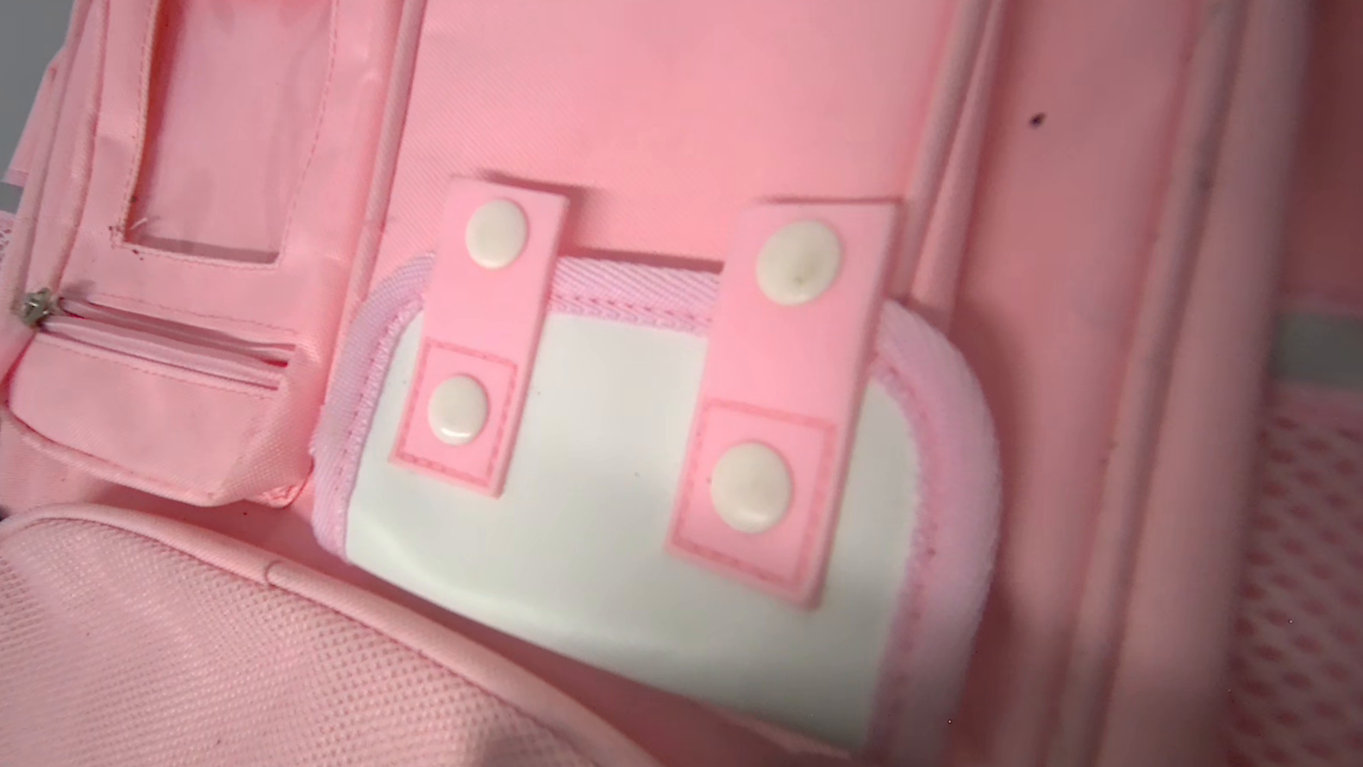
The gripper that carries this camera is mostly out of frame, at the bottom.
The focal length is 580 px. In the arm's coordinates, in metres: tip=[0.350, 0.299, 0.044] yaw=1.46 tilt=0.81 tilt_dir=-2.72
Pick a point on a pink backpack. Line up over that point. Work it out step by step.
Pink backpack: at (661, 350)
Where the gripper would land: (613, 742)
Gap right in the picture ≈ 0.014 m
Gap up in the picture ≈ 0.059 m
Picture right, in the arm's axes = (cos(yaw), sin(yaw)) = (cos(1.46), sin(1.46)) = (0.111, 0.994)
Picture up, in the arm's axes = (-sin(yaw), cos(yaw)) = (-0.994, 0.111)
Move = gap right × picture right + gap up × picture up = 0.014 × (0.111, 0.994) + 0.059 × (-0.994, 0.111) = (-0.057, 0.020) m
Goal = tip + move = (0.350, 0.299) + (-0.057, 0.020) = (0.293, 0.319) m
Distance to move = √((-0.057)² + 0.020²) = 0.060 m
Already lined up (within 0.02 m)? 0.060 ≥ 0.02, so no
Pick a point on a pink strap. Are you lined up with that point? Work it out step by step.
Pink strap: at (788, 357)
Where the gripper would land: (613, 742)
Gap right in the picture ≈ 0.033 m
Gap up in the picture ≈ 0.055 m
Picture right, in the arm's axes = (cos(yaw), sin(yaw)) = (cos(1.46), sin(1.46)) = (0.111, 0.994)
Picture up, in the arm's axes = (-sin(yaw), cos(yaw)) = (-0.994, 0.111)
Move = gap right × picture right + gap up × picture up = 0.033 × (0.111, 0.994) + 0.055 × (-0.994, 0.111) = (-0.051, 0.039) m
Goal = tip + move = (0.350, 0.299) + (-0.051, 0.039) = (0.299, 0.338) m
Distance to move = √((-0.051)² + 0.039²) = 0.064 m
Lined up (within 0.02 m)? 0.064 ≥ 0.02, so no
